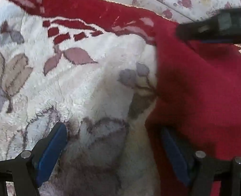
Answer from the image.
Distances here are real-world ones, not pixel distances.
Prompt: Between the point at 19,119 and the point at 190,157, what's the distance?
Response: 16.3 centimeters.

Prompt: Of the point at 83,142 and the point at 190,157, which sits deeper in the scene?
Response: The point at 83,142.

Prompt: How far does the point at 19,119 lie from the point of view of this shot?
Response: 13.2 centimeters.

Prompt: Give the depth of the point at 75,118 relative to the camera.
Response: 13.5 centimeters.

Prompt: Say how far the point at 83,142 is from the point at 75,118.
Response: 2.7 centimeters.

